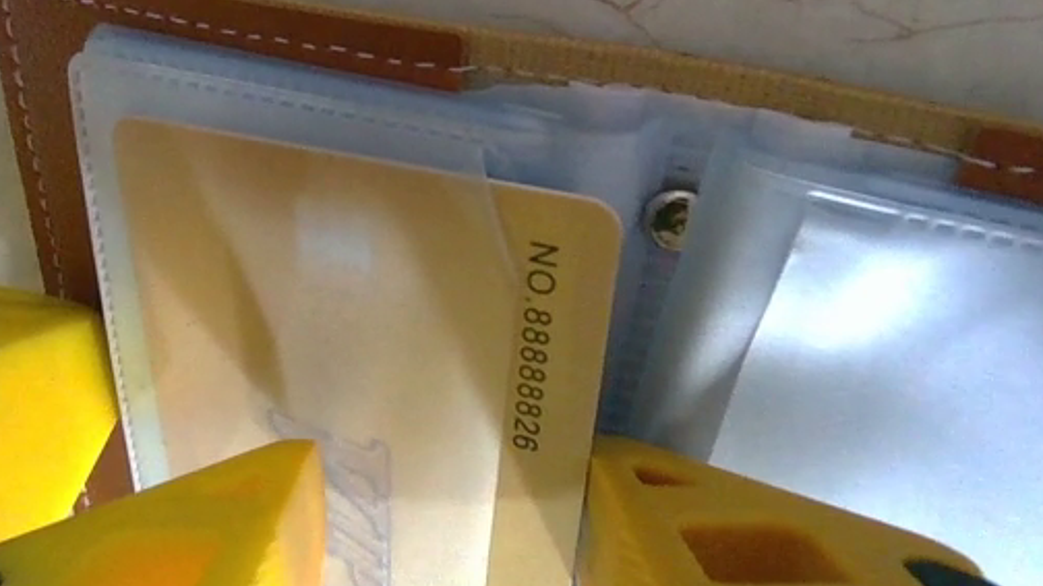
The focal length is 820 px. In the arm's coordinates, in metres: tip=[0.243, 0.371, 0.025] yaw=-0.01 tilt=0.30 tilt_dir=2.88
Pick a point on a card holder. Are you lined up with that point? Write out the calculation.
Card holder: pixel (236, 32)
Spot straight below the gripper: (444, 483)
Gap right in the picture ≈ -0.021 m
Gap up in the picture ≈ 0.050 m
Picture right, in the arm's axes = (cos(yaw), sin(yaw)) = (cos(-0.01), sin(-0.01)) = (1.000, -0.010)
Picture up, in the arm's axes = (-sin(yaw), cos(yaw)) = (0.010, 1.000)
Move = gap right × picture right + gap up × picture up = -0.021 × (1.000, -0.010) + 0.050 × (0.010, 1.000) = (-0.021, 0.050) m
Goal = tip + move = (0.243, 0.371) + (-0.021, 0.050) = (0.222, 0.421) m
Length of the move = √((-0.021)² + 0.050²) = 0.054 m
Lined up (within 0.02 m)? 0.054 ≥ 0.02, so no
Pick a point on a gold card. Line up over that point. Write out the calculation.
Gold card: pixel (402, 361)
Spot straight below the gripper: (444, 483)
Gap right in the picture ≈ -0.003 m
Gap up in the picture ≈ 0.017 m
Picture right, in the arm's axes = (cos(yaw), sin(yaw)) = (cos(-0.01), sin(-0.01)) = (1.000, -0.010)
Picture up, in the arm's axes = (-sin(yaw), cos(yaw)) = (0.010, 1.000)
Move = gap right × picture right + gap up × picture up = -0.003 × (1.000, -0.010) + 0.017 × (0.010, 1.000) = (-0.003, 0.017) m
Goal = tip + move = (0.243, 0.371) + (-0.003, 0.017) = (0.240, 0.388) m
Length of the move = √((-0.003)² + 0.017²) = 0.017 m
Already lined up (within 0.02 m)? 0.017 < 0.02, so yes
